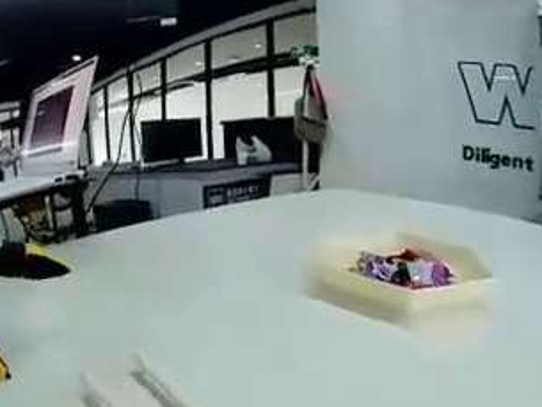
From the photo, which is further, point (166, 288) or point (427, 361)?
point (166, 288)

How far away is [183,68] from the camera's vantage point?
15.529 feet

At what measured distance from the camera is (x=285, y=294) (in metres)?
0.39

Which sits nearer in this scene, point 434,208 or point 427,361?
point 427,361

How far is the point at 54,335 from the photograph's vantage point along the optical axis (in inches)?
11.52

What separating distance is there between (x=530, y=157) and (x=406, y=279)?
2.42 m

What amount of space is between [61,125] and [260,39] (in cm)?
360.9

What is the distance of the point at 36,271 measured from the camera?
0.29m

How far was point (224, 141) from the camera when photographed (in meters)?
3.92

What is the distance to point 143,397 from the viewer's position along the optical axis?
0.696 feet

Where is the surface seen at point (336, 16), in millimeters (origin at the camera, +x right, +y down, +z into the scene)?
(503, -1482, 2636)

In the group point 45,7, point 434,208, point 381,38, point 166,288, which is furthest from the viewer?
point 381,38

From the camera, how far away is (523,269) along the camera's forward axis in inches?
18.67

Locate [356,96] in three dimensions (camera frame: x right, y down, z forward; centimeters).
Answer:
(61.8, -80.8, 265.1)

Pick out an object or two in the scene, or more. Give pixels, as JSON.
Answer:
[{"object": "container", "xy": [404, 281]}]

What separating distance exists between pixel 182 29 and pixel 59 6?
4322 mm

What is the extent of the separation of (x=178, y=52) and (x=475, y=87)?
3795 millimetres

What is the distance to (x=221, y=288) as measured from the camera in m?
0.40
